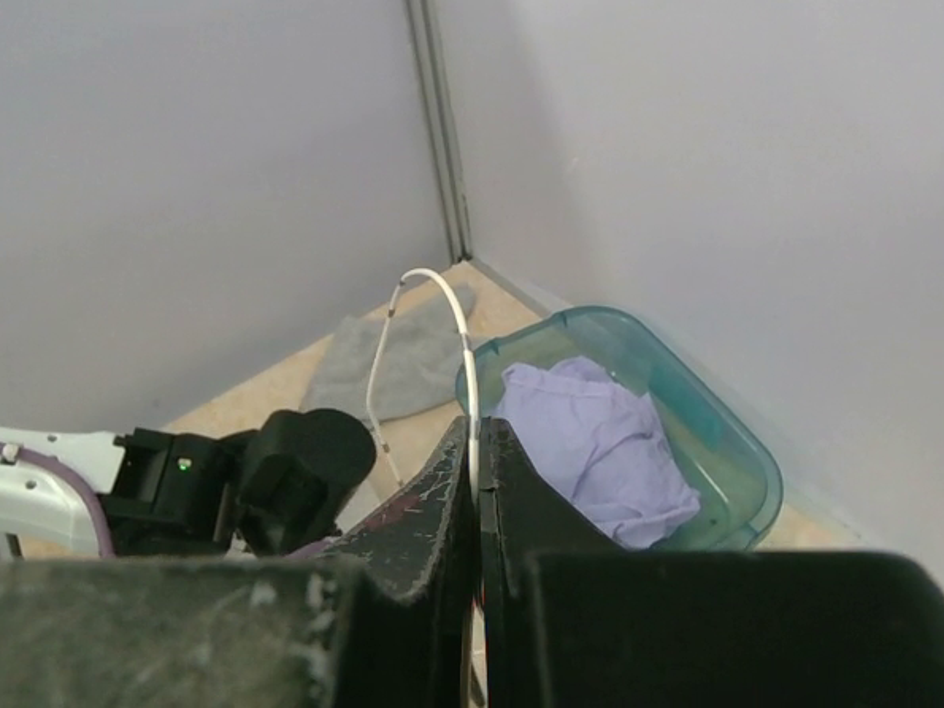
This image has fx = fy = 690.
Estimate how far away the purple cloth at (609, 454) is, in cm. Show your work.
True span ≈ 22.8 cm
Edge pixels: (544, 370), (669, 532)
Span in pixels = √((669 − 544)² + (532 − 370)²) = 205 px
Depth = focal length × true span / span in pixels = 690 × 22.8 / 205 = 76.7 cm
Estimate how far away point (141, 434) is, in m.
0.444
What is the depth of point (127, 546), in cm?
42.7
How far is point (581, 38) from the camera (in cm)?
71.7
